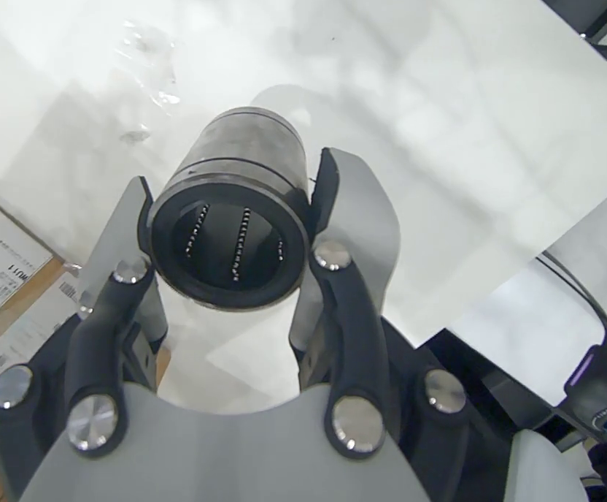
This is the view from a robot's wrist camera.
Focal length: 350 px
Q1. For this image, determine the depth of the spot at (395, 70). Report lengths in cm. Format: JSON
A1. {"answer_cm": 19.5}

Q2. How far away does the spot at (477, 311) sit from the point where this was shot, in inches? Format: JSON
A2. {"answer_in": 22.4}

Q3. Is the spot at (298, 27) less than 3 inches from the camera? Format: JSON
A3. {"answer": false}

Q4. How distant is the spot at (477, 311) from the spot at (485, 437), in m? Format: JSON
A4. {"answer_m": 0.205}

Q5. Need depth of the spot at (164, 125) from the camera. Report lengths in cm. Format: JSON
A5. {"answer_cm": 21.3}

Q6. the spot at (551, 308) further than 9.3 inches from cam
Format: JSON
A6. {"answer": true}

